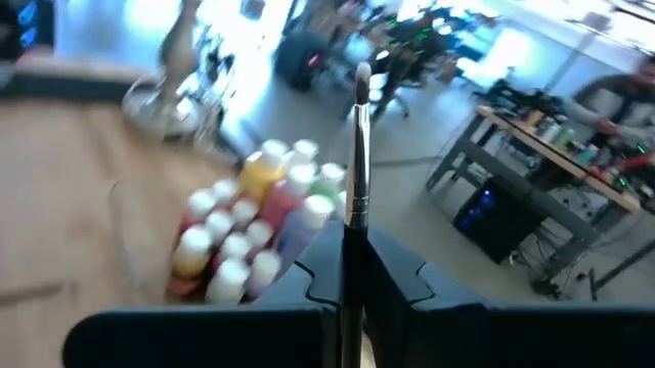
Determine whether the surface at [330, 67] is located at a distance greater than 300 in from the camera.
no
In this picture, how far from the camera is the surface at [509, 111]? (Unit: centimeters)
Roughly 279.3 cm.
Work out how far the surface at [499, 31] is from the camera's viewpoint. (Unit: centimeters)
It's 398.9 cm away.
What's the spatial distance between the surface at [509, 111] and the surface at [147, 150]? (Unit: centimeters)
294.9 cm or so.
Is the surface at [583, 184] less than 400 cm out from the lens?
yes
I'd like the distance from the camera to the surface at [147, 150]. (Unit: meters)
Roughly 0.546 m from the viewpoint.
